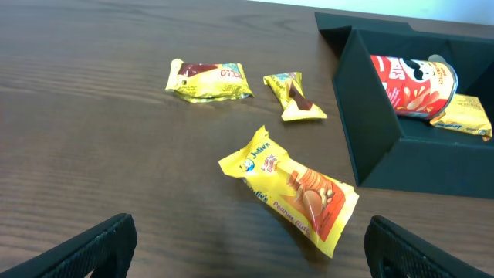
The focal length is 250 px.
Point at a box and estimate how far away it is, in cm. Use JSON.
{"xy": [412, 157], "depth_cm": 20.8}
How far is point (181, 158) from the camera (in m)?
0.260
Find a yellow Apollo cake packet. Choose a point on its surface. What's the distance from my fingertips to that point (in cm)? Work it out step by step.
Where the fingertips would meet: pixel (246, 228), depth: about 9.5 cm
Yellow Apollo cake packet: pixel (201, 82), depth: about 29.9 cm
Ahead = object depth - fingertip depth = 29.9 - 9.5 = 20.4 cm
Right of the fingertips: about -5.5 cm
Down from the fingertips: about -10.2 cm
Total distance = sqrt(ahead^2 + right^2 + down^2) = sqrt(20.4^2 + (-5.5)^2 + (-10.2)^2) = 23.5 cm
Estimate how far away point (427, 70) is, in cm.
27.5
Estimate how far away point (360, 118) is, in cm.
26.9
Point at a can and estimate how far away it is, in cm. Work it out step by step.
Location: (419, 81)
Edges: (409, 116), (415, 60)
Apparent span = sqrt((415 - 409)^2 + (116 - 60)^2) = 56 px
True span: about 6.4 cm
Depth = focal length * true span / apparent span = 250 * 6.4 / 56 = 28.6 cm
